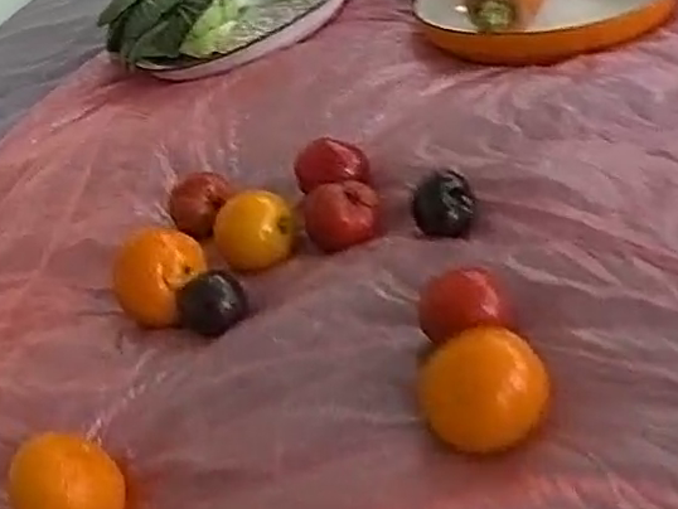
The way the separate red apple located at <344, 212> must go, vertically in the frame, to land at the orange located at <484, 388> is down.
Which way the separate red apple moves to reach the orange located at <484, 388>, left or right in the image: right.
